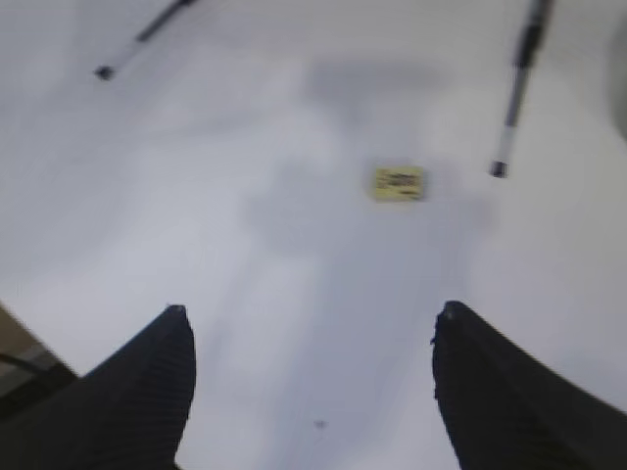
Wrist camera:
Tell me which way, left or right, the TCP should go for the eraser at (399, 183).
My answer: right.
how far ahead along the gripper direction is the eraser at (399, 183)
19.9 centimeters or so.
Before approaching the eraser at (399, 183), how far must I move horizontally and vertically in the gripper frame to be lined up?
It's 6.2 centimeters to the right and 3.8 centimeters down.
